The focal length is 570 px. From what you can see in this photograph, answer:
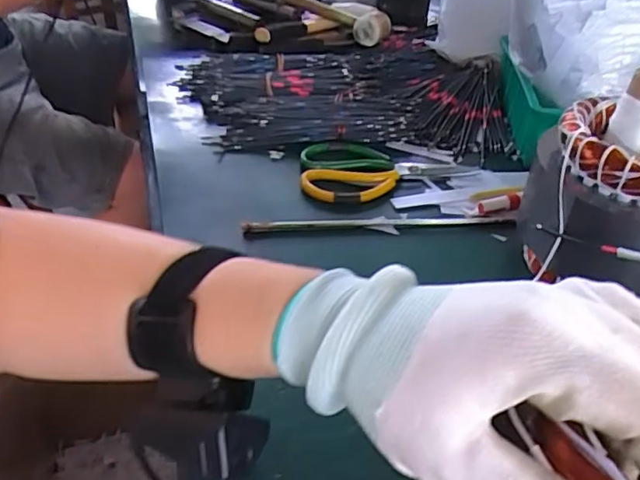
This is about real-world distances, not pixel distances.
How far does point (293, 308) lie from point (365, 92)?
512 mm

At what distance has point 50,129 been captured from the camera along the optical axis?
105.1cm

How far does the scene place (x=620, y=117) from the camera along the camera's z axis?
430 millimetres

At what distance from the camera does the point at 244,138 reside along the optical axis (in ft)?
2.132

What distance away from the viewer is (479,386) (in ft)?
0.606

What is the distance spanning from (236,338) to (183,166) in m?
0.400

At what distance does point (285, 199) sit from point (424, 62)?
351 mm

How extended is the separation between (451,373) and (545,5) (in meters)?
0.531

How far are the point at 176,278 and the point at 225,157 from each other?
14.61 inches

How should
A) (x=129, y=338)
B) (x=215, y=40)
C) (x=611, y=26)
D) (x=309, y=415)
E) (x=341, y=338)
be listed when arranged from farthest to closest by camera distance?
(x=215, y=40), (x=611, y=26), (x=309, y=415), (x=129, y=338), (x=341, y=338)

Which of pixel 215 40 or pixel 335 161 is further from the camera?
pixel 215 40

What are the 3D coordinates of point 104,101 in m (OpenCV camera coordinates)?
(-0.525, -0.340, 1.459)

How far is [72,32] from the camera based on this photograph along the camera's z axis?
4.356 feet

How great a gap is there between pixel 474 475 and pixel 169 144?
1.862 ft

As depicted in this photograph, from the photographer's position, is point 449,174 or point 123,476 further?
point 123,476

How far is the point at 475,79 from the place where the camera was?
0.760 m

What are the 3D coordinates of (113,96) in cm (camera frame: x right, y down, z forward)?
(-49.7, -34.7, 144.1)

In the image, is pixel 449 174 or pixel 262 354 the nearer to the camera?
pixel 262 354

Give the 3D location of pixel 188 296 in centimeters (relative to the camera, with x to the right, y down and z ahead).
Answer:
(-6.0, 2.6, 27.0)

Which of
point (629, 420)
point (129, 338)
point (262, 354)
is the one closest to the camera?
point (629, 420)

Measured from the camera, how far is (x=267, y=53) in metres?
0.781

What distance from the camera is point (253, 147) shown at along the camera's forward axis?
0.644m

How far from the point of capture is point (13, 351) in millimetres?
301
